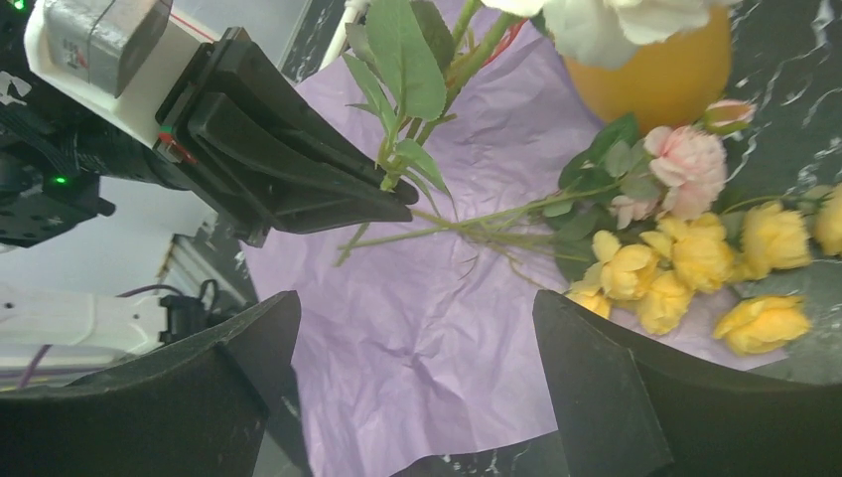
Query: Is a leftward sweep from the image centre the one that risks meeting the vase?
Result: no
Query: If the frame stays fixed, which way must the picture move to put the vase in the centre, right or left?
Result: left
